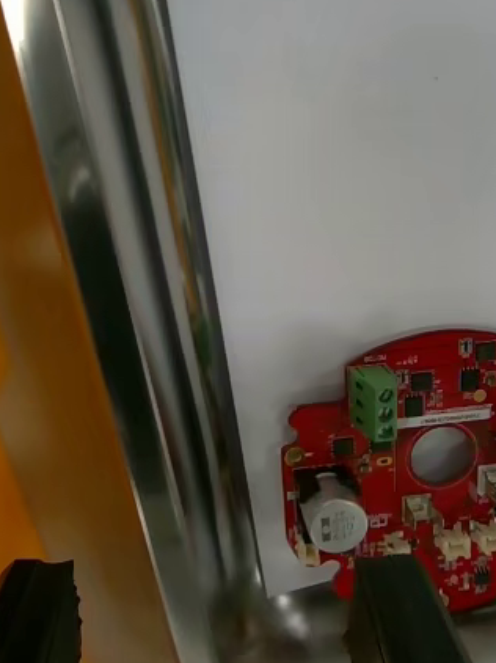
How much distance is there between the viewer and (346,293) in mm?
162

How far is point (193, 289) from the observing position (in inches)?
6.09

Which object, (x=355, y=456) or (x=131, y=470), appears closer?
(x=131, y=470)

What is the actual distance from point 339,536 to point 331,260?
2.83 inches

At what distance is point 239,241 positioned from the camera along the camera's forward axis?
15.3 centimetres

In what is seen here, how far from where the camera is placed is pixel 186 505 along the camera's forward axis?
0.513 feet

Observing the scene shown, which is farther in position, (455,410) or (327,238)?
(455,410)

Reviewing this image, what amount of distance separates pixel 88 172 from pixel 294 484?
0.107m

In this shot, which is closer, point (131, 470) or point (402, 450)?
point (131, 470)

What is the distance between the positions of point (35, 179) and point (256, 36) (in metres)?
0.061

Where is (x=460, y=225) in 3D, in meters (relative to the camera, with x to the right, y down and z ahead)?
(0.054, -0.027, 0.157)

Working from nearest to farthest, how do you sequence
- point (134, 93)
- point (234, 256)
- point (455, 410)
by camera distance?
point (134, 93) → point (234, 256) → point (455, 410)

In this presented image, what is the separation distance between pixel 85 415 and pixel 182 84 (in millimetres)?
93

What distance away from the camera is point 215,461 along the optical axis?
0.173 meters

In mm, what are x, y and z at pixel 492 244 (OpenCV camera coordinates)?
(63, -23, 160)

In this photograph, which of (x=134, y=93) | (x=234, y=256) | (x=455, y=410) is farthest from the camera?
(x=455, y=410)

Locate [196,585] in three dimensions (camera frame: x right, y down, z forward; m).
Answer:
(-0.013, 0.065, 0.164)

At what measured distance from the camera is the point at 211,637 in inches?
6.82

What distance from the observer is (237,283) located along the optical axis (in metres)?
0.157

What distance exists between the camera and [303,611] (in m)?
0.201

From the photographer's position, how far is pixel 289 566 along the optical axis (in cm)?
19.8

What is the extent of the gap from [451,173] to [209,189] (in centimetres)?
5.9

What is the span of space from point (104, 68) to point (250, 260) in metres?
0.058
